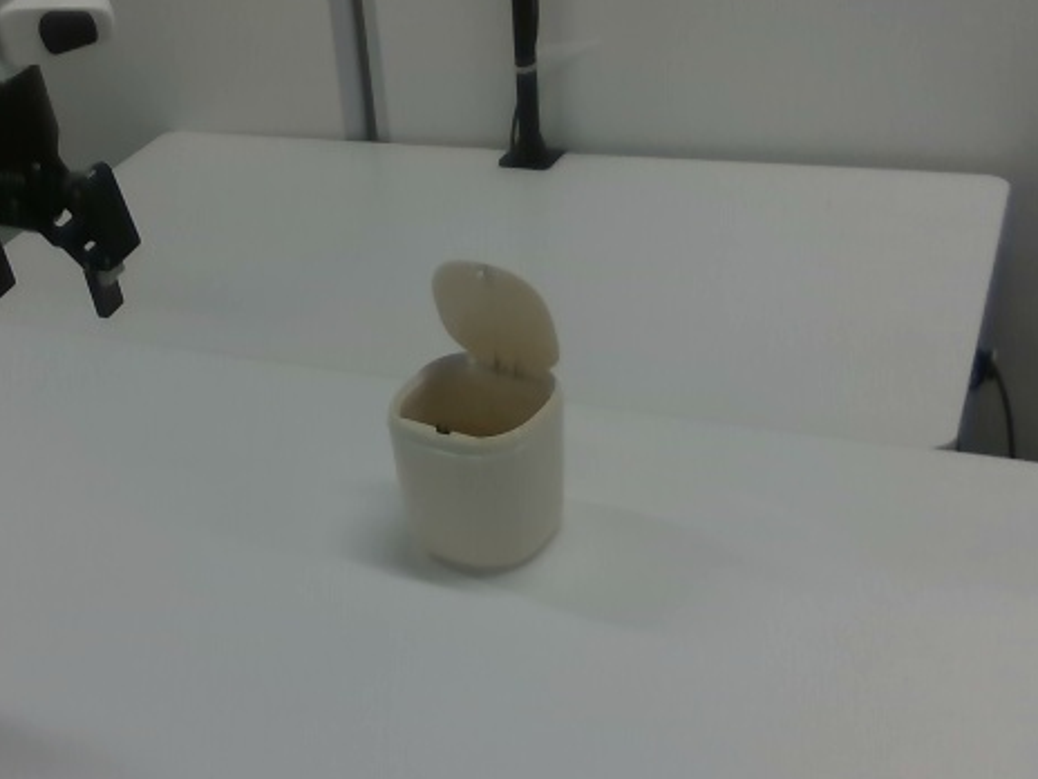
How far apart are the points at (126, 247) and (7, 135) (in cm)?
9.9
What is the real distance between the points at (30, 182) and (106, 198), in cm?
4.8
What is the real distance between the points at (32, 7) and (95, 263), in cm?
15.9
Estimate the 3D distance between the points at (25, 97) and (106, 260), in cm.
10.8
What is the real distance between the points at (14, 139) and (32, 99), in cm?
2.6
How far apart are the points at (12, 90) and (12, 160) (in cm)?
4.0
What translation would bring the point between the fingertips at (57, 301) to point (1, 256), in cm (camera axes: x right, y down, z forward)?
-4.0, -3.1, 0.8
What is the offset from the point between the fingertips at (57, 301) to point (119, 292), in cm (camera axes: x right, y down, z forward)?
4.7, -0.3, -3.1
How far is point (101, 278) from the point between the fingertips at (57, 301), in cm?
6.1
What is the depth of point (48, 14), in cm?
76.7
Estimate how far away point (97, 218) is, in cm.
82.1
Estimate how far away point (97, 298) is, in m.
0.872
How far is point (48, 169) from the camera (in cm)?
82.3
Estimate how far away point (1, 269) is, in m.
0.921
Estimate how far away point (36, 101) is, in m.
0.806
